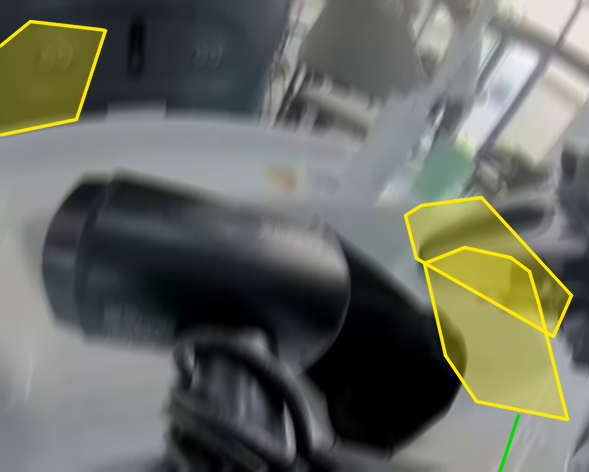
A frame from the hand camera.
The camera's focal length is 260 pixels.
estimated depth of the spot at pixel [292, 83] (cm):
103.1
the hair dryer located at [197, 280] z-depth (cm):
9.4
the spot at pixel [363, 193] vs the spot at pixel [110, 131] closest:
spot at pixel [110, 131]
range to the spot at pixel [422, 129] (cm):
29.9
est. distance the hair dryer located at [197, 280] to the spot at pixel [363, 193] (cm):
28.1
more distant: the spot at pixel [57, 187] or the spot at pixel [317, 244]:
spot at pixel [57, 187]
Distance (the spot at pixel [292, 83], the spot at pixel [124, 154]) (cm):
96.8
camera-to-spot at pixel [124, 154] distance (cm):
22.0
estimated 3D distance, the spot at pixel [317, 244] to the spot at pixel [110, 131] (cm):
22.2
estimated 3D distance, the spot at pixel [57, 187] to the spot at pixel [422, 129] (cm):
35.6
